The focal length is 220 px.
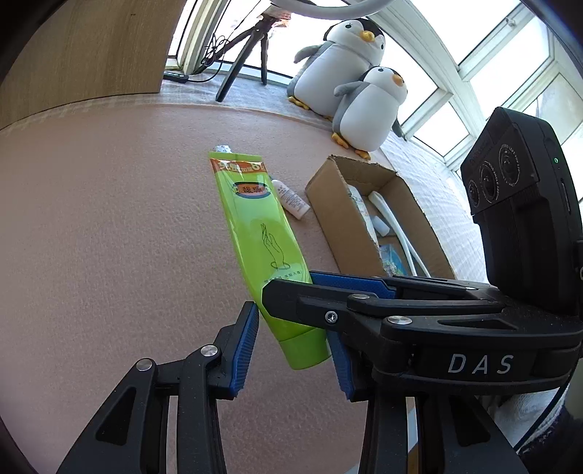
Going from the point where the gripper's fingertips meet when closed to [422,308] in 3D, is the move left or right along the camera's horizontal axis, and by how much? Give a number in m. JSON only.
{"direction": "right", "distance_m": 0.044}

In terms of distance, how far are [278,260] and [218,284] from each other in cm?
8.2

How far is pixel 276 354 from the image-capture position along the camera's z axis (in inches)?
6.98

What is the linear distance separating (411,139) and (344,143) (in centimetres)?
72.2

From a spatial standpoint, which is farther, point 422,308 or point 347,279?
point 347,279

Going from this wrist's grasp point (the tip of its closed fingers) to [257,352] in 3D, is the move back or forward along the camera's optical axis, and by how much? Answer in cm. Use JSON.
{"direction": "forward", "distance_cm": 4.0}

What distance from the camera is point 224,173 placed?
13.7cm

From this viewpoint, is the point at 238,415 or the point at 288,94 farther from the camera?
the point at 288,94

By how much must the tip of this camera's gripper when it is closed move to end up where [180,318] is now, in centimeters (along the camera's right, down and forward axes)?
(-8.8, 1.9, 2.4)

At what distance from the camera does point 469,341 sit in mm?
38

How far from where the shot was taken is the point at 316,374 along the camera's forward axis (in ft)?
0.600

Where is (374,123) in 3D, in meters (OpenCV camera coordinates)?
(0.164, -0.252, 0.380)

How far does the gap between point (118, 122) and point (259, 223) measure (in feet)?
0.921

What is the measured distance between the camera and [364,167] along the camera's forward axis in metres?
0.297

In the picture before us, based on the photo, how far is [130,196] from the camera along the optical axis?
0.577 feet

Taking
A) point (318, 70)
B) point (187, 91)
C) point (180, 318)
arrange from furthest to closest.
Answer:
point (318, 70) > point (187, 91) > point (180, 318)

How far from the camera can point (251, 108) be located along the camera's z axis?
1.164 feet

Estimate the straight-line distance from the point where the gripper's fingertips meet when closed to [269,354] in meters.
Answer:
0.073

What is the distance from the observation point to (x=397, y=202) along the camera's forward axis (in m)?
0.346

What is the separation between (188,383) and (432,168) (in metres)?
1.154

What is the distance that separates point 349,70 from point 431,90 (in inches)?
23.80

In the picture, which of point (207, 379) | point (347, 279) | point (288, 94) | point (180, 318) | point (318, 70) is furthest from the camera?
point (288, 94)

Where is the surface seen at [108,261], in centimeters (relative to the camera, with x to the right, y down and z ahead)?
(-15.5, 1.1, 14.1)

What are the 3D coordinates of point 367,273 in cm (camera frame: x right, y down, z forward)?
(7.6, 2.5, 21.8)

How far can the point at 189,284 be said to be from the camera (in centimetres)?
17.1

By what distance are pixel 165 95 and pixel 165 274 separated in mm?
324

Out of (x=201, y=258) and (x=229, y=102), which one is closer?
(x=201, y=258)
